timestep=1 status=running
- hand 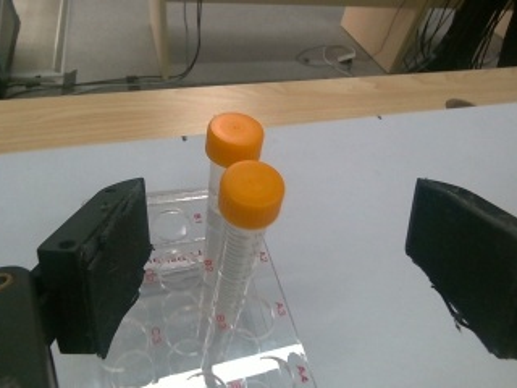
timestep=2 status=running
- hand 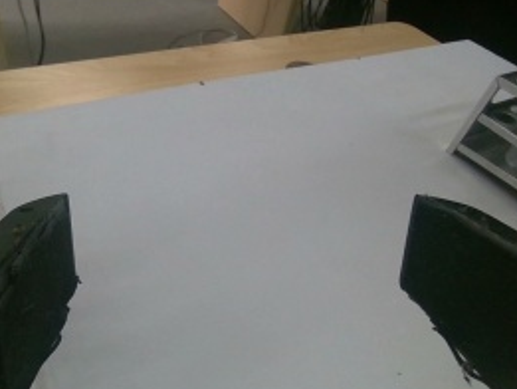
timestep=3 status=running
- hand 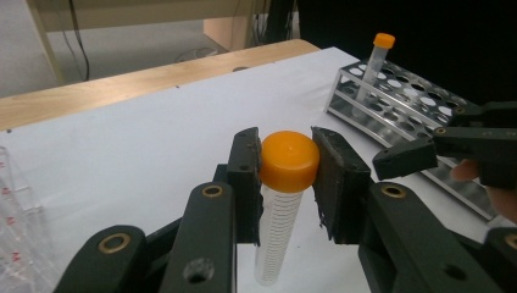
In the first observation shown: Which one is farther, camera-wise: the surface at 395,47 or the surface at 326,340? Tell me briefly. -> The farther one is the surface at 395,47.
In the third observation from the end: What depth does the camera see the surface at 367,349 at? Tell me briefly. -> The depth is 20.4 cm.
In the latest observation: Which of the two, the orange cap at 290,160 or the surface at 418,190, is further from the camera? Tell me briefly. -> The surface at 418,190, by depth.
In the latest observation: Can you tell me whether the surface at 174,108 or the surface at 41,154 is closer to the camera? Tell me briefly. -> The surface at 41,154, by the look of it.
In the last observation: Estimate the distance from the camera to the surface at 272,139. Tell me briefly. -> 10.0 cm from the camera.
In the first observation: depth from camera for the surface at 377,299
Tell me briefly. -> Estimated at 22.7 cm.
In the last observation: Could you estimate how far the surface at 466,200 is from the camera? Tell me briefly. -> Roughly 29.3 cm.
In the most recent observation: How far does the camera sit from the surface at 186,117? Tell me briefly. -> About 34.5 cm.
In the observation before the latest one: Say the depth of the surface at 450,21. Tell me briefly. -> Somewhere near 129.9 cm.
